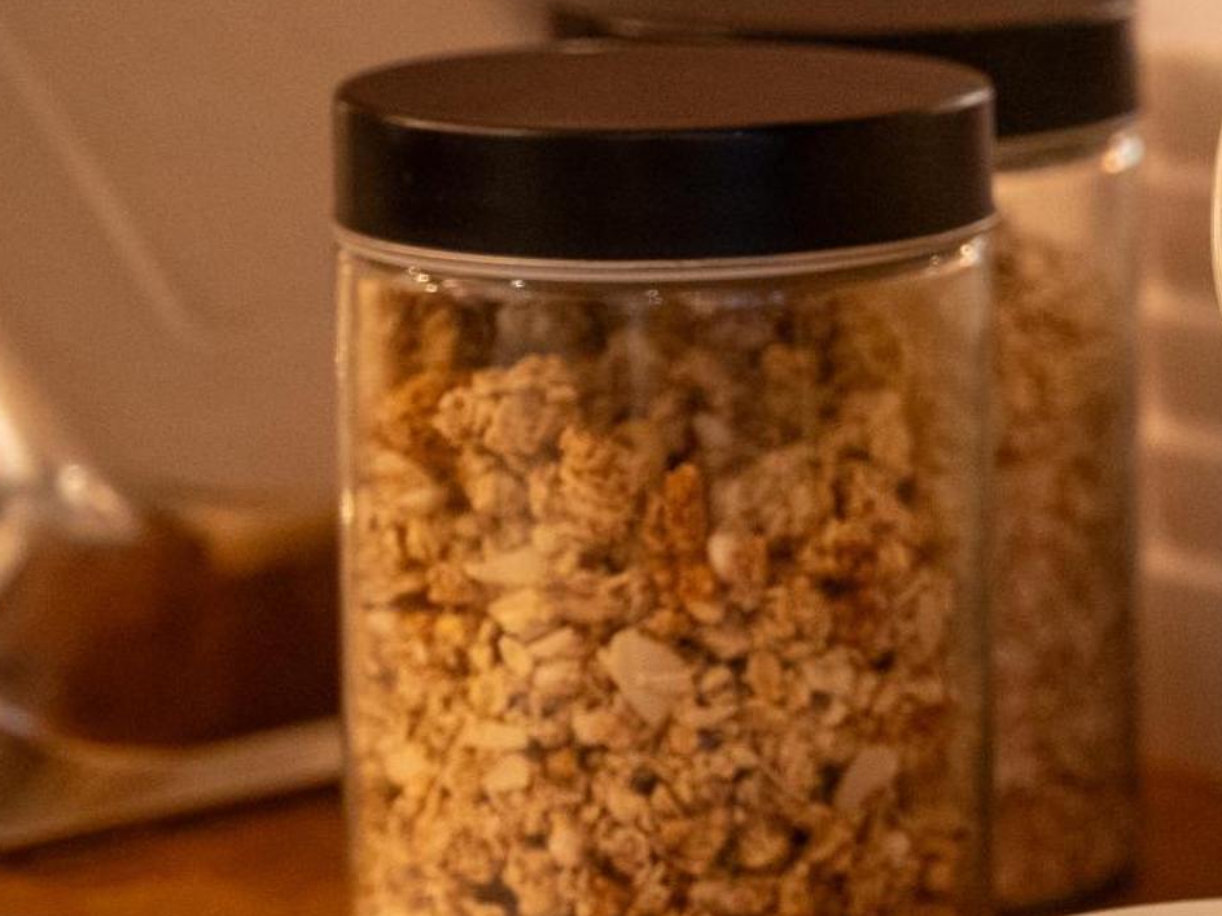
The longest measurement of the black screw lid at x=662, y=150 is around 0.111 m.
